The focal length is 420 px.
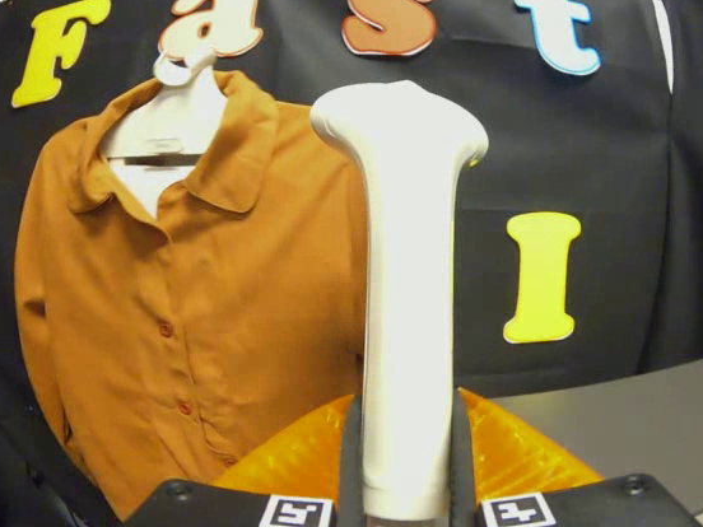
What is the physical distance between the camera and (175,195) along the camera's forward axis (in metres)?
0.356

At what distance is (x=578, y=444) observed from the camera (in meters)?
0.345

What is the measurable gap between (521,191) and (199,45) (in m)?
0.749

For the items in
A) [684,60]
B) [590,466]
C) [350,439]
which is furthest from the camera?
[684,60]

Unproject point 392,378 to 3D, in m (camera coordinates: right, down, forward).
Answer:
(0.011, 0.040, 0.121)

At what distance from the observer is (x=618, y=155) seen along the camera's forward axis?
73.1 cm

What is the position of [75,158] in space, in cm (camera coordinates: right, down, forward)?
(-30.3, -11.5, 36.3)

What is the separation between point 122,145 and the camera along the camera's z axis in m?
0.376

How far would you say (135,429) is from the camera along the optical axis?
0.367 metres

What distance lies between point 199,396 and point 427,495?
313 millimetres

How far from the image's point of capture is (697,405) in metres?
0.340

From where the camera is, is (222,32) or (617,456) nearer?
(617,456)

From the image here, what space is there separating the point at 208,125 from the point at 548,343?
30.64 inches

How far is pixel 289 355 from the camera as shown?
0.357 meters

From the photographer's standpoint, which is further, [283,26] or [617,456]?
[283,26]

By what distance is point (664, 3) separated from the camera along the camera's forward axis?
0.650 meters

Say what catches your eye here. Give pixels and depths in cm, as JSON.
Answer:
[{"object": "white garment steamer", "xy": [405, 278], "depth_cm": 12.6}]
